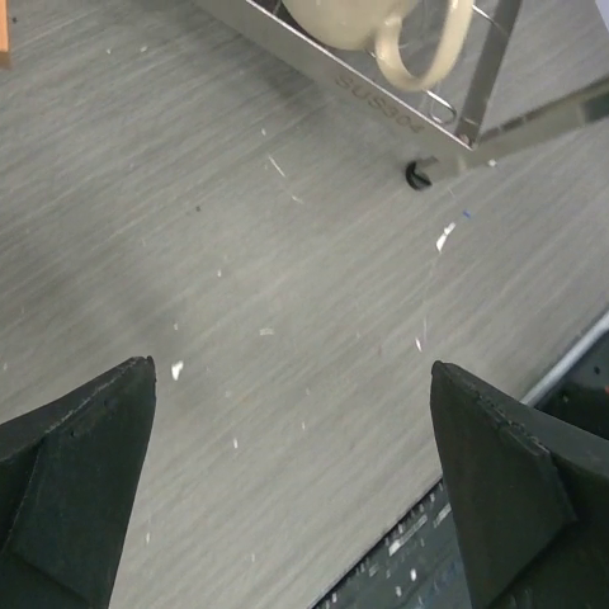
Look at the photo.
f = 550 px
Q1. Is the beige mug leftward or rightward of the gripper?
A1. Right

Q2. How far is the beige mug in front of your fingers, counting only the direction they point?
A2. 251 millimeters

